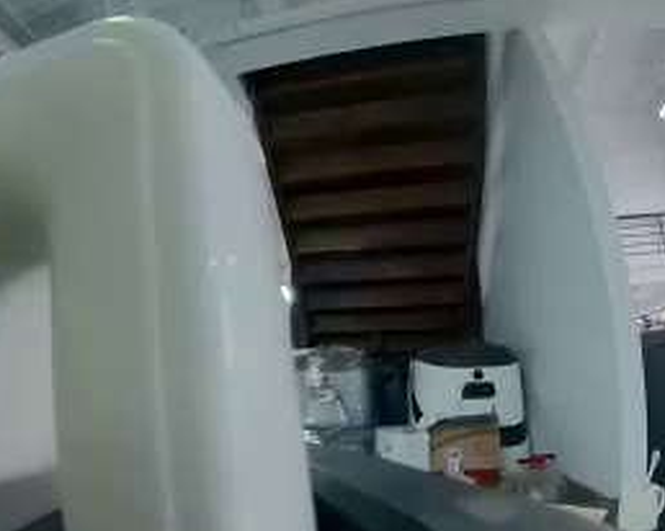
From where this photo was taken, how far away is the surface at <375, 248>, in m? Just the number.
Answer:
2.73
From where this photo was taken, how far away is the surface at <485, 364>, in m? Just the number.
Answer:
1.98
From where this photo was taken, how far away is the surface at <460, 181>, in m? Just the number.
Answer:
2.47
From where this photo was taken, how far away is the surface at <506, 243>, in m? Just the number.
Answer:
2.41
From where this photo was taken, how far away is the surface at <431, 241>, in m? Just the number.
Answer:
2.66
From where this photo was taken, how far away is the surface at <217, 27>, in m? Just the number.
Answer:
1.74
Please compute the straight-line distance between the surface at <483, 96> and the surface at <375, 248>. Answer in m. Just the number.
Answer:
1.17
